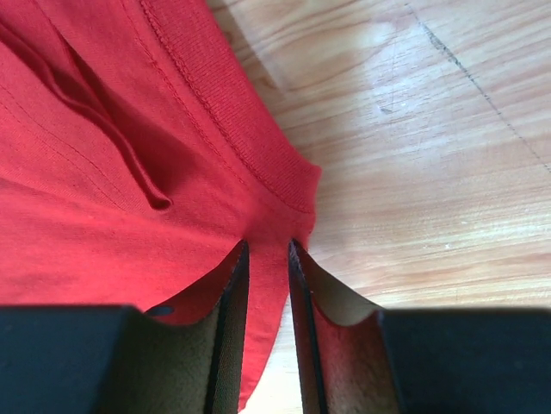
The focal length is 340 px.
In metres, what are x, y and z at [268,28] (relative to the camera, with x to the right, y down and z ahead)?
(-0.001, -0.057, 0.106)

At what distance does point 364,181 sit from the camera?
130 mm

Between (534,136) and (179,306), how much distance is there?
0.414 ft

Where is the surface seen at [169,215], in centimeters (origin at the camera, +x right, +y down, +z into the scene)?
(-4.4, 0.4, 14.4)

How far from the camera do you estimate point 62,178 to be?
14.2cm

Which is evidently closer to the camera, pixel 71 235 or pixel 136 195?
pixel 136 195

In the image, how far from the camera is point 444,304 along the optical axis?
158 millimetres

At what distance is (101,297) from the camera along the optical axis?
0.189m

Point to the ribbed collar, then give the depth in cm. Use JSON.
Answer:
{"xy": [232, 121], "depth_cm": 12.1}

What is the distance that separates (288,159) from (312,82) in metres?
0.029

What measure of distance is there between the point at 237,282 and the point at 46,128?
0.099m

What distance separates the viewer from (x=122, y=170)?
0.134 m

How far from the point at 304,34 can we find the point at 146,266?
12.9 centimetres

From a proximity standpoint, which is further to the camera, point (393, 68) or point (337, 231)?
point (337, 231)

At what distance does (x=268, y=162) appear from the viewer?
12.8 centimetres

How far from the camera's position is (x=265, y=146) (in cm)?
12.5

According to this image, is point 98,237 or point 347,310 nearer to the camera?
point 347,310

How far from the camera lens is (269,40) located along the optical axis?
0.355ft
